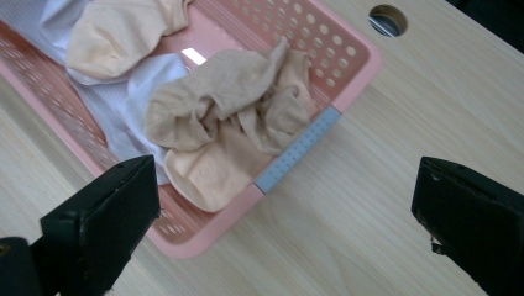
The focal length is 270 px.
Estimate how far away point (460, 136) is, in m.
0.29
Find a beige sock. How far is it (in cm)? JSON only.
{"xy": [120, 26], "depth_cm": 24.5}
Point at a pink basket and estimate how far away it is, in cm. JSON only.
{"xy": [234, 24], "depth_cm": 29.8}
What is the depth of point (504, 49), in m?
0.33
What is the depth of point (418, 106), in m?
0.29
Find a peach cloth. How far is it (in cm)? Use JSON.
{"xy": [246, 90], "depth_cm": 22.5}
